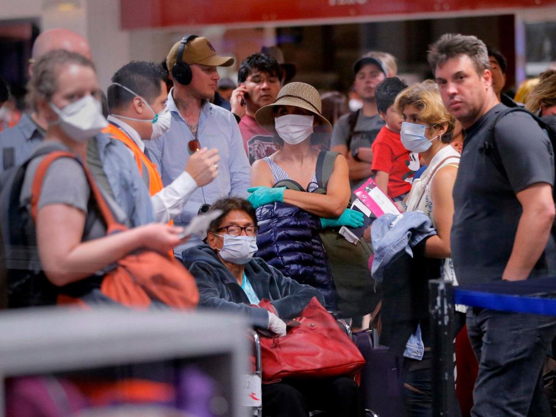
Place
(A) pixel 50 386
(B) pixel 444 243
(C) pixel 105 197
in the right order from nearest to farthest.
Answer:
1. (A) pixel 50 386
2. (C) pixel 105 197
3. (B) pixel 444 243

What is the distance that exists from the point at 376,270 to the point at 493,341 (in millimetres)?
1215

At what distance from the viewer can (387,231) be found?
254 inches

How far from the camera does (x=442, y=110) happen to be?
656 centimetres

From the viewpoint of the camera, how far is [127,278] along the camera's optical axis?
4123 mm

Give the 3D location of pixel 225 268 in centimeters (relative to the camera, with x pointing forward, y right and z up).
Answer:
(608, -18, -21)

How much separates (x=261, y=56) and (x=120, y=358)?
5013 mm

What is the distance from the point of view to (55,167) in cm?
399

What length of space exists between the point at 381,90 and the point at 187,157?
1994 millimetres

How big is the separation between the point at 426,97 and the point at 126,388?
373cm

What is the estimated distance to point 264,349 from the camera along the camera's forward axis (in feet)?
19.8

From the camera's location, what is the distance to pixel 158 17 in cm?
761

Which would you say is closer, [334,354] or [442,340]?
[442,340]

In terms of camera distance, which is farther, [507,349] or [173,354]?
[507,349]

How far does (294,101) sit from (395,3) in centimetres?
420

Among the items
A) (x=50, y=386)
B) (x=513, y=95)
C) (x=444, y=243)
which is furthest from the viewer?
(x=513, y=95)

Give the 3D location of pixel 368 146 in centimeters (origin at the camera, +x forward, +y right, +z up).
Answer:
(809, 42, 29)

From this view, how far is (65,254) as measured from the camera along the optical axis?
3.93m

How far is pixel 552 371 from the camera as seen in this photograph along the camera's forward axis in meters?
7.15

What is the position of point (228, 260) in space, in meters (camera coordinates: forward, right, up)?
(6.16, -0.17, -0.18)

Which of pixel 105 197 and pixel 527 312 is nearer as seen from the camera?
pixel 105 197

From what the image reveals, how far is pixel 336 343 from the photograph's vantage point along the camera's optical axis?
20.6ft

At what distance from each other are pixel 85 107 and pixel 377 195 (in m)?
2.59
